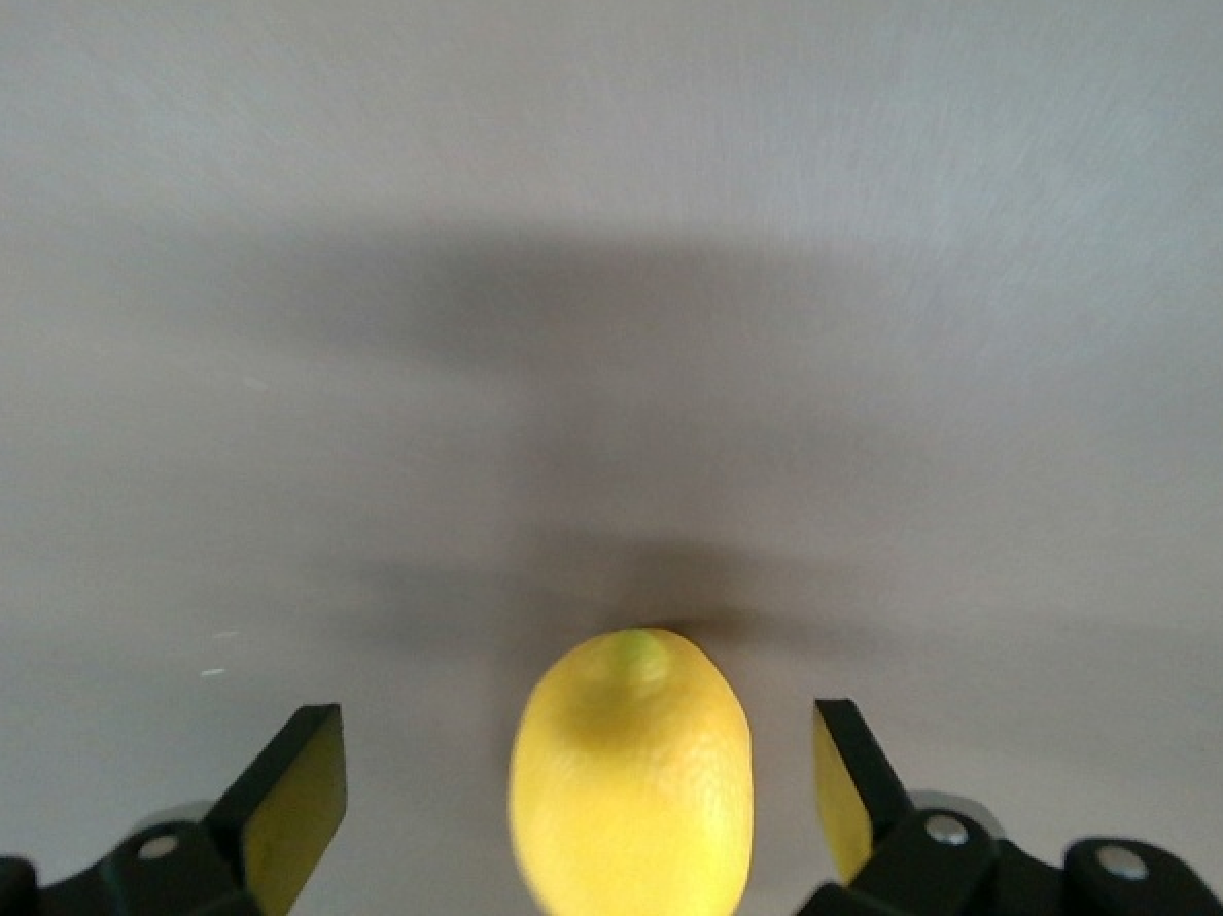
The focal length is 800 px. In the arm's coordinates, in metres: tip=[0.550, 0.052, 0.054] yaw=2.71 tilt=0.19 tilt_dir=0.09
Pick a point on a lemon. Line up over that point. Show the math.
Lemon: at (631, 772)
Spot straight below the gripper: (614, 623)
Gap right in the image ≈ 0.009 m
Gap up in the image ≈ -0.021 m
Image right, in the arm's axes = (cos(yaw), sin(yaw)) = (cos(2.71), sin(2.71)) = (-0.908, 0.418)
Image up, in the arm's axes = (-sin(yaw), cos(yaw)) = (-0.418, -0.908)
Move = gap right · image right + gap up · image up = 0.009 · (-0.908, 0.418) + (-0.021) · (-0.418, -0.908) = (0.001, 0.023) m
Goal = tip + move = (0.550, 0.052) + (0.001, 0.023) = (0.551, 0.075) m
Length of the move = √(0.001² + 0.023²) = 0.023 m
Lined up before the move (within 0.02 m)? 0.023 ≥ 0.02, so no
